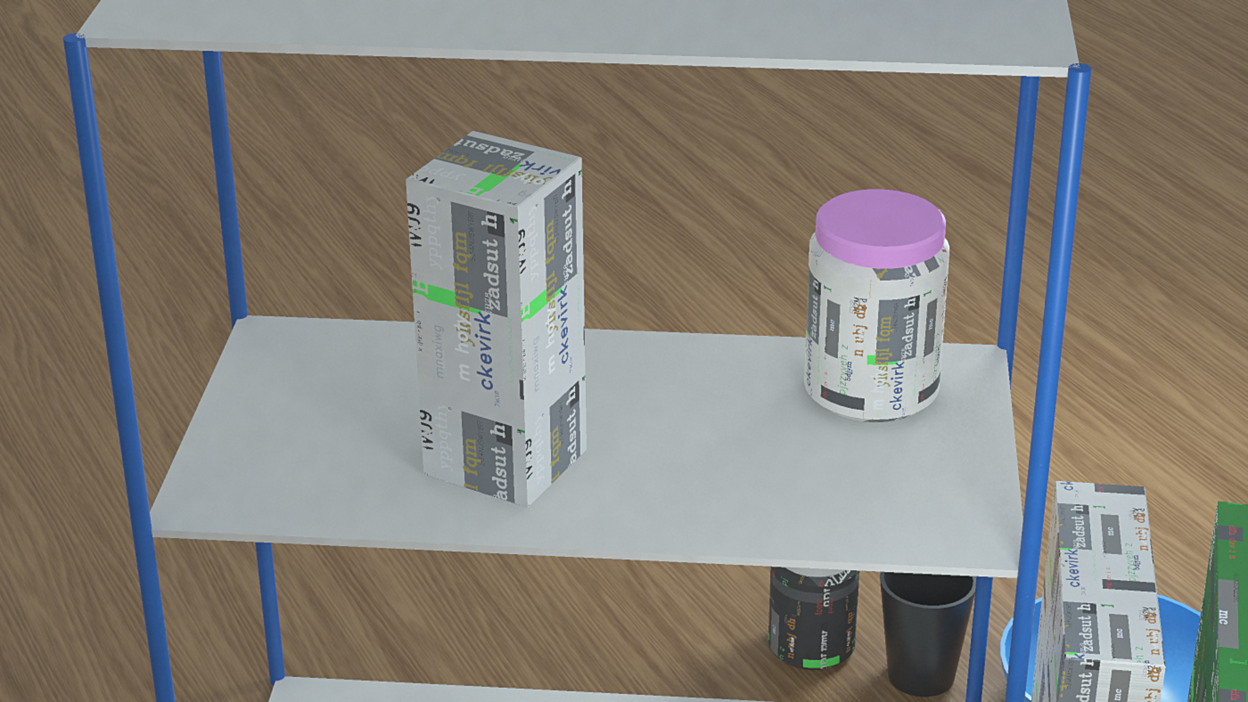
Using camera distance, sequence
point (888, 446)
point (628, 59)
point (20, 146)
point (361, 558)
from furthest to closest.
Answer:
point (20, 146)
point (361, 558)
point (888, 446)
point (628, 59)

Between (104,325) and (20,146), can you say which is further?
(20,146)

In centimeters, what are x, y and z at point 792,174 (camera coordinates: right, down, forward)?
(17.4, -18.4, 243.4)

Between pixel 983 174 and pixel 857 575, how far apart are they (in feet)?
2.711

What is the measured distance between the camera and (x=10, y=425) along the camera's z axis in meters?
2.031

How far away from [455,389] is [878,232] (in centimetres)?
27.0

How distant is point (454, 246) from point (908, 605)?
0.520m

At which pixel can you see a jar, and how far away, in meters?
(876, 305), 1.401 meters

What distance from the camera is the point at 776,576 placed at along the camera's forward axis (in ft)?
5.604

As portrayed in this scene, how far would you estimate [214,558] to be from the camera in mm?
1863

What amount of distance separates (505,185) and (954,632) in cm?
57.0

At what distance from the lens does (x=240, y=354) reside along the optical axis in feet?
5.005

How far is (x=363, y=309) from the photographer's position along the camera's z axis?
7.215 feet

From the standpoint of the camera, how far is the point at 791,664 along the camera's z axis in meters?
1.734

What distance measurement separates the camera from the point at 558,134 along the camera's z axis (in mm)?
2517

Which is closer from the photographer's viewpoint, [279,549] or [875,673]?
[875,673]

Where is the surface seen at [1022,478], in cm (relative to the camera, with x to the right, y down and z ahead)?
(33.1, 10.6, 195.2)

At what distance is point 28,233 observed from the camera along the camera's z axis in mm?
2332
